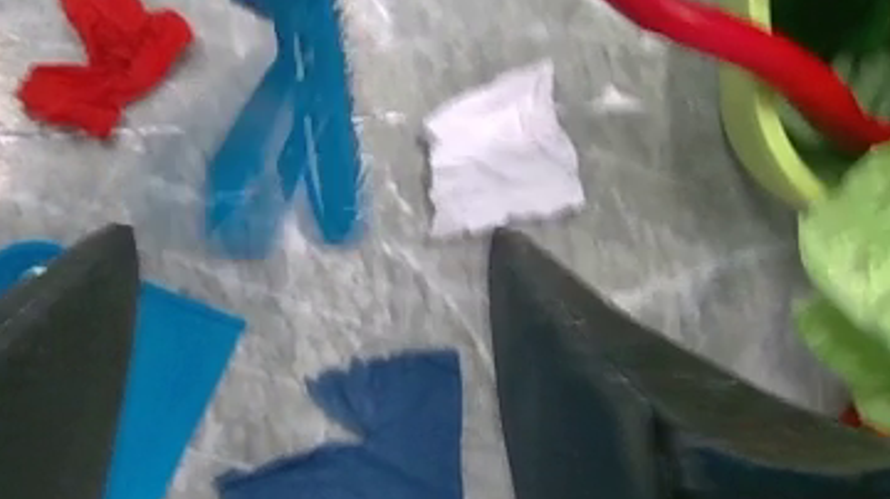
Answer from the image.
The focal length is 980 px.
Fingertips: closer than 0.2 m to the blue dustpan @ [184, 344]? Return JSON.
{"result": false}

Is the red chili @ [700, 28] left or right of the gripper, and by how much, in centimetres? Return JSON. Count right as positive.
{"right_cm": 13.7}

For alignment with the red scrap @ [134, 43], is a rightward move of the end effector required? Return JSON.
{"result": false}

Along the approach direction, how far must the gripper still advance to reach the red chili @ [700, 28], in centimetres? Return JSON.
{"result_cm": 18.0}

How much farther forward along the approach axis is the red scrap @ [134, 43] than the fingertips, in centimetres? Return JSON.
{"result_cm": 22.9}

